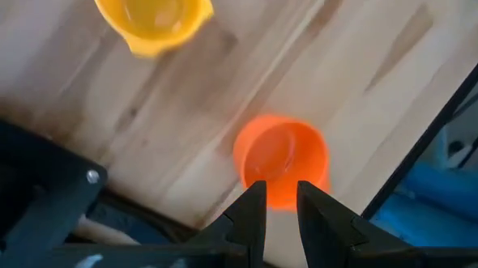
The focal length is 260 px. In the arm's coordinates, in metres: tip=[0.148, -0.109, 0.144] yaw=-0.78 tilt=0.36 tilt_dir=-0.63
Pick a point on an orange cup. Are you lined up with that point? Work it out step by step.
Orange cup: pixel (281, 156)
Going straight down, the gripper lands at: (213, 122)
Offset right in the picture ≈ 0.071 m
Offset up in the picture ≈ -0.044 m
Picture right, in the arm's axes = (cos(yaw), sin(yaw)) = (cos(-0.78), sin(-0.78)) = (0.711, -0.703)
Picture up, in the arm's axes = (-sin(yaw), cos(yaw)) = (0.703, 0.711)
Move = offset right * picture right + offset up * picture up = 0.071 * (0.711, -0.703) + (-0.044) * (0.703, 0.711) = (0.020, -0.081) m
New position = tip + move = (0.148, -0.109) + (0.020, -0.081) = (0.168, -0.190) m
Length of the move = sqrt(0.020^2 + (-0.081)^2) = 0.083 m
Lined up (within 0.02 m)? 0.083 >= 0.02, so no
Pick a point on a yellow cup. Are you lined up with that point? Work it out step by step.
Yellow cup: pixel (148, 40)
Going straight down, the gripper lands at: (213, 122)
Offset right in the picture ≈ -0.050 m
Offset up in the picture ≈ 0.069 m
Picture right, in the arm's axes = (cos(yaw), sin(yaw)) = (cos(-0.78), sin(-0.78)) = (0.711, -0.703)
Picture up, in the arm's axes = (-sin(yaw), cos(yaw)) = (0.703, 0.711)
Move = offset right * picture right + offset up * picture up = -0.050 * (0.711, -0.703) + 0.069 * (0.703, 0.711) = (0.013, 0.084) m
New position = tip + move = (0.148, -0.109) + (0.013, 0.084) = (0.161, -0.025) m
Length of the move = sqrt(0.013^2 + 0.084^2) = 0.085 m
Lined up (within 0.02 m)? 0.085 >= 0.02, so no
